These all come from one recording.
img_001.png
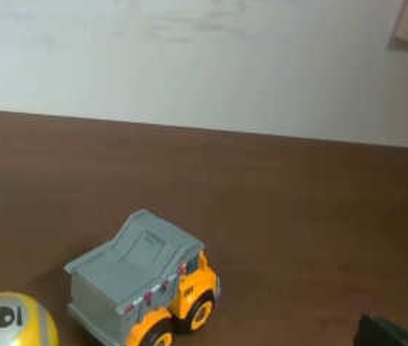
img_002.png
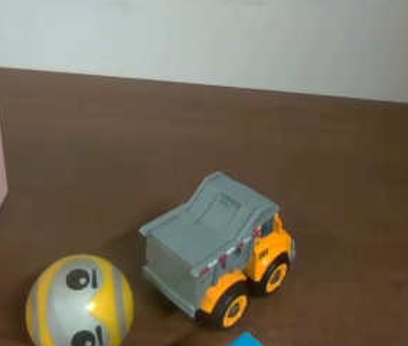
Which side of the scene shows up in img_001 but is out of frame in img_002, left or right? Right
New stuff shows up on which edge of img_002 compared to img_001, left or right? Left
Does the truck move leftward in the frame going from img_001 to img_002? No
